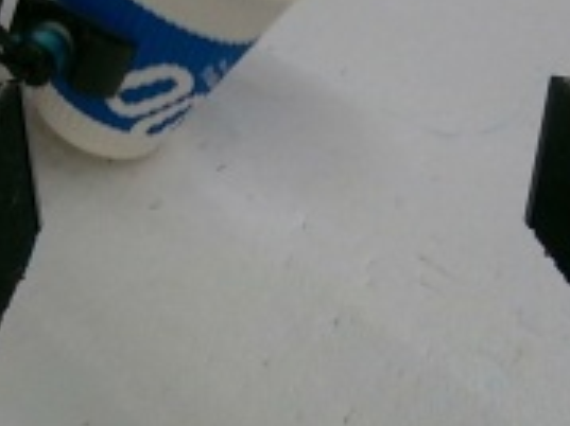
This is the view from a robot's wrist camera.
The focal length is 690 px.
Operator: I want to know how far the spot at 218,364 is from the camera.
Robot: Somewhere near 216 millimeters.
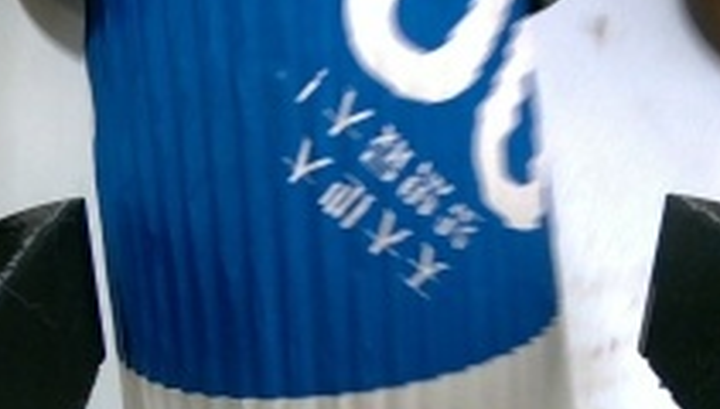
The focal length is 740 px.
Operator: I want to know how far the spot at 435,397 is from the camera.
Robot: Somewhere near 86 millimeters.
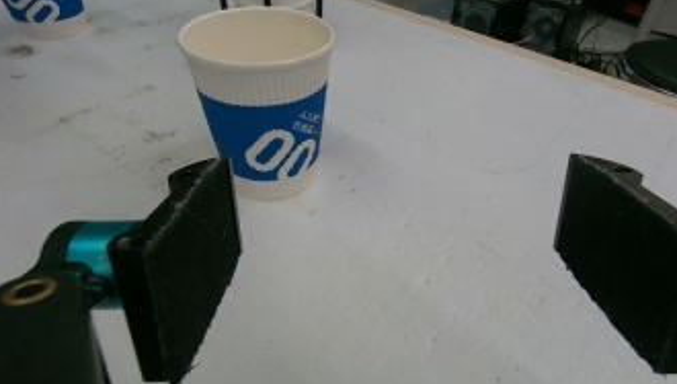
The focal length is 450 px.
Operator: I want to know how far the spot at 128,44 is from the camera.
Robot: Somewhere near 442 millimeters.
